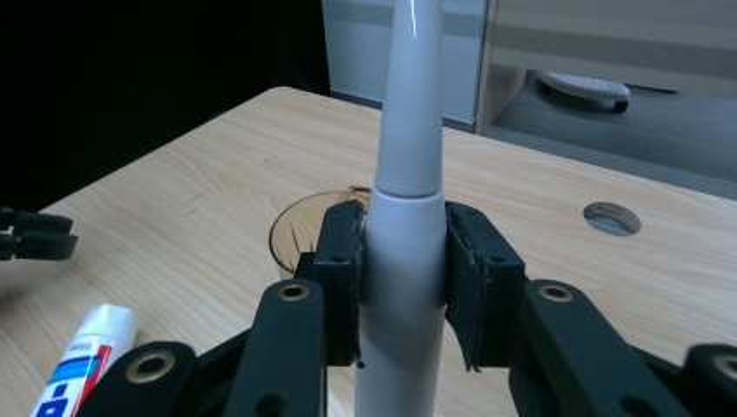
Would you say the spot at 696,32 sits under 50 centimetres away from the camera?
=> No.
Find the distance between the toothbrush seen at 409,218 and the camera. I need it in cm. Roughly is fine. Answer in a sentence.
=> I'd say 9 centimetres.
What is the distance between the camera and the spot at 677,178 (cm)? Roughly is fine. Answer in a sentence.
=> Its depth is about 123 centimetres.
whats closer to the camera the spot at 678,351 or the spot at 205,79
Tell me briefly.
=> The spot at 678,351.
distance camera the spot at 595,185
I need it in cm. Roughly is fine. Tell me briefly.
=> Around 40 centimetres.
